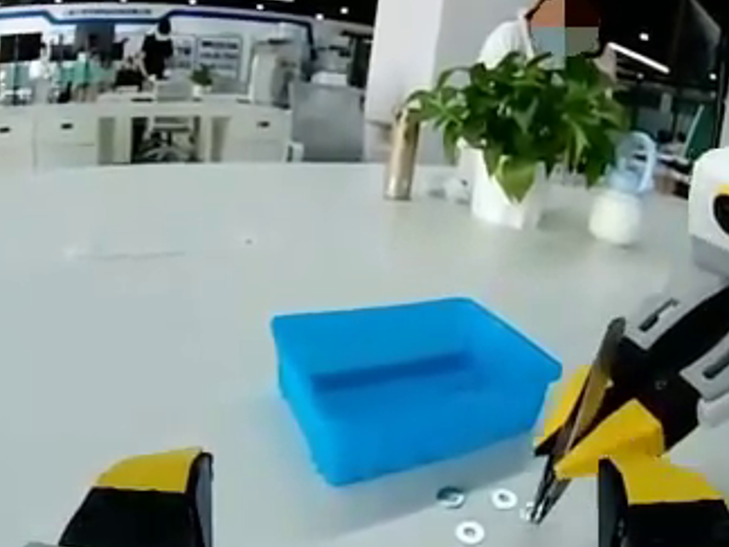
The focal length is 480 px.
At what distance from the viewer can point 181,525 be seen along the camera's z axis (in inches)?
3.00

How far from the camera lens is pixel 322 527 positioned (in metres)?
0.229

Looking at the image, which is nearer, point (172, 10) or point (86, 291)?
point (86, 291)

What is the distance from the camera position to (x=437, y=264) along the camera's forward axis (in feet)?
2.004

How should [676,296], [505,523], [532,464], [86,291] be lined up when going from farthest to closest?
[86,291] → [532,464] → [505,523] → [676,296]

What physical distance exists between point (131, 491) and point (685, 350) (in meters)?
0.221

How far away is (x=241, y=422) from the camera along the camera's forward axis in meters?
0.302

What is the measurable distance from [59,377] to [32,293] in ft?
0.532

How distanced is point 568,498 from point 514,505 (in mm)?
36

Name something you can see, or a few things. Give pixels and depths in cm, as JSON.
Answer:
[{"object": "container", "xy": [406, 374], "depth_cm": 36.9}]

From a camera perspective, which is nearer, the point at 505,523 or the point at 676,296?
the point at 676,296

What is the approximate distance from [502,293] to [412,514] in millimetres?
345

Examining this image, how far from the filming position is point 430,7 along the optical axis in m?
2.805

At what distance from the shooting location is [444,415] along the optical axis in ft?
0.862

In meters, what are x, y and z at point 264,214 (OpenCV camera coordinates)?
(-0.160, -0.091, 0.742)

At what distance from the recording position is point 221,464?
0.862 ft

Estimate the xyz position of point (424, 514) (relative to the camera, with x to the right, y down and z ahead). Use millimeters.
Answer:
(30, 136, 241)

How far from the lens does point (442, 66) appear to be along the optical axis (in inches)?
113.23
